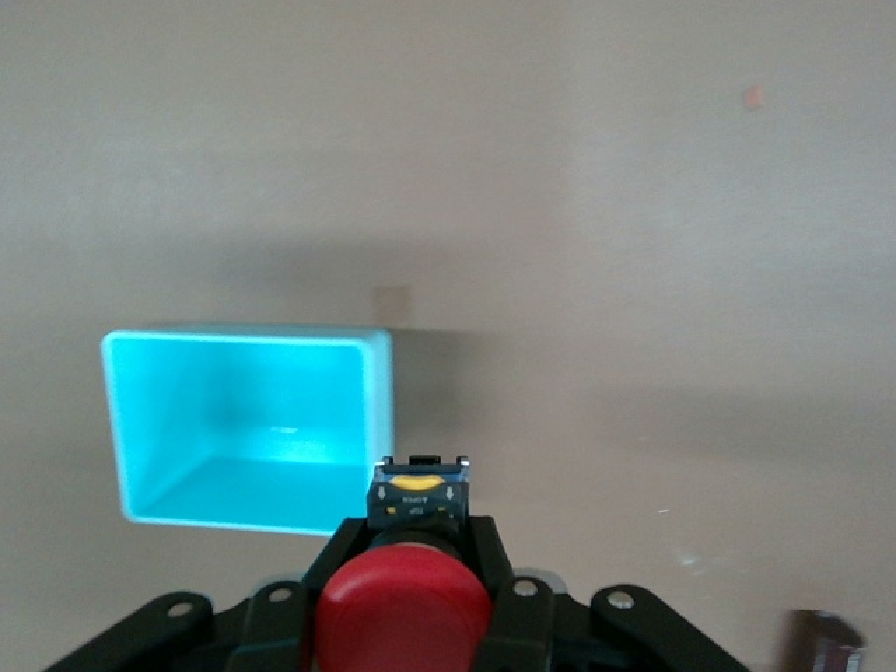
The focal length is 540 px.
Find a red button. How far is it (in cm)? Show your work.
Location: (402, 608)
Edges: (317, 607), (490, 607)
Size in the image = 490 − 317 = 173 px
Actual size ≈ 3.6 cm
Depth = focal length × actual size / size in the image = 540 × 3.6 / 173 = 11.2 cm
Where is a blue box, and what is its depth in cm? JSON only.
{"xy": [249, 427], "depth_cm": 36.0}
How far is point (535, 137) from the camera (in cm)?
30.5
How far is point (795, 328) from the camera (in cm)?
31.0
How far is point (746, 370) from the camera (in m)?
0.317
